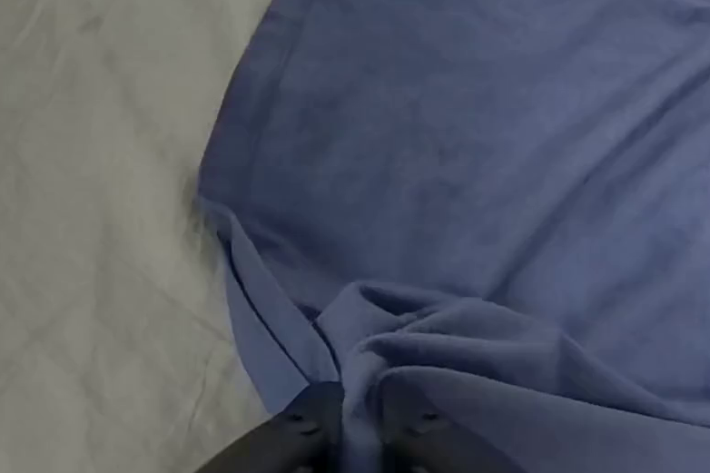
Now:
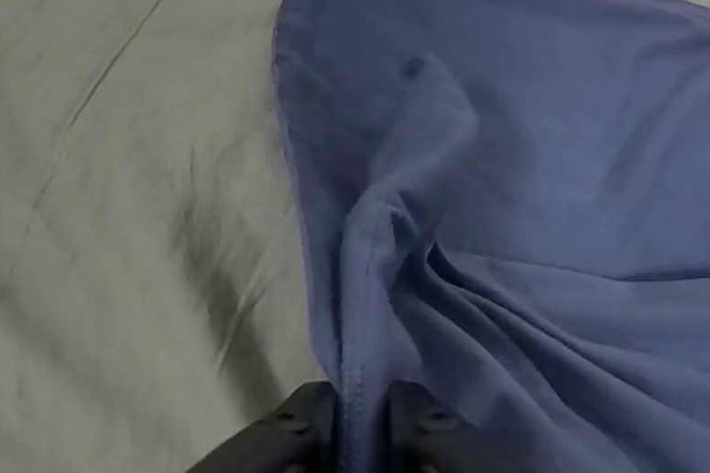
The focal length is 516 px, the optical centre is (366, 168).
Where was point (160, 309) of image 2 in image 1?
[232, 24]
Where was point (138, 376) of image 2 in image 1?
[210, 58]
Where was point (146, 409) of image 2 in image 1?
[213, 77]
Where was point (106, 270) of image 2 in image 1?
[194, 2]
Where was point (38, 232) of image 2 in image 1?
out of view
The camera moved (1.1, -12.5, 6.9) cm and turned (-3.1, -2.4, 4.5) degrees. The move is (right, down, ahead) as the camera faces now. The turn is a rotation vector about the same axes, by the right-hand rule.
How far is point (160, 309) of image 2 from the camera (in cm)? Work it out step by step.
In image 1: (232, 24)
Lens distortion: too large to triangulate
Depth by eye ≈ 16.5 cm
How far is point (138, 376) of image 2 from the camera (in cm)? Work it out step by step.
In image 1: (210, 58)
Lens distortion: too large to triangulate
Depth by eye ≈ 15.2 cm
